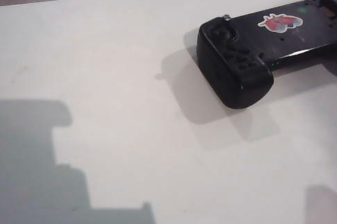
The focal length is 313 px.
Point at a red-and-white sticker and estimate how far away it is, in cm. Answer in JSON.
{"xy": [279, 21], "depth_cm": 36.0}
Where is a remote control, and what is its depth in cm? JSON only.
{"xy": [266, 44], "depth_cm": 33.8}
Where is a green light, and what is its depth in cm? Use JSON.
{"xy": [301, 10], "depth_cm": 37.1}
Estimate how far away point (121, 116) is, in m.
0.326
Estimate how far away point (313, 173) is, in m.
0.284
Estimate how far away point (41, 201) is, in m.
0.275
